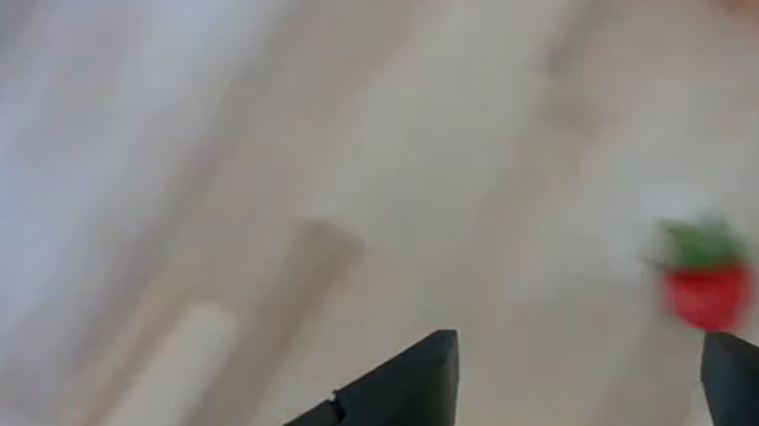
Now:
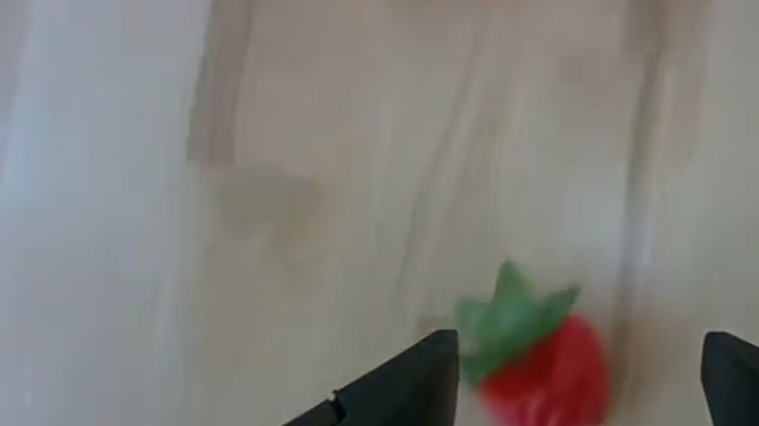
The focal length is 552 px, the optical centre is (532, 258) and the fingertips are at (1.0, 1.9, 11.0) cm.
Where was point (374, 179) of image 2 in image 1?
[642, 128]
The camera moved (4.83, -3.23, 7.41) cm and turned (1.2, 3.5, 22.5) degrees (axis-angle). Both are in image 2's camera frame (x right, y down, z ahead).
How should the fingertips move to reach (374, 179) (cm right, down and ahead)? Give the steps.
In image 1: (642, 128)
Lens distortion: small
With the camera's turn undone = (642, 128) rotated by (-1.2, -3.5, -22.5) degrees = (553, 116)
Parallax in x = 553 - 374 = 179 px
Pixels from centre = 553 - 532 = 21 px
Depth = (focal length * move right - pixels from centre * move ahead) / parallax = (552 * 4.83 - 21 * 7.41) / 179 = (2666.16 - 155.61) / 179 = 2510.55 / 179 = 14.0 cm
Right of the camera = (x - centre x) * depth / focal length = (374 - 532) * 14.0 / 552 = -4.0 cm
Down from the camera = (y - centre y) * depth / focal length = (179 - 258) * 14.0 / 552 = -2.0 cm
From the fingertips = (right, down, depth) - fingertips = (-4.0, -2.0, 14.0) - (1.0, 1.9, 11.0) = (-5.0, -3.9, 3.0) cm
If I closed now, would that point be between the fingertips? no
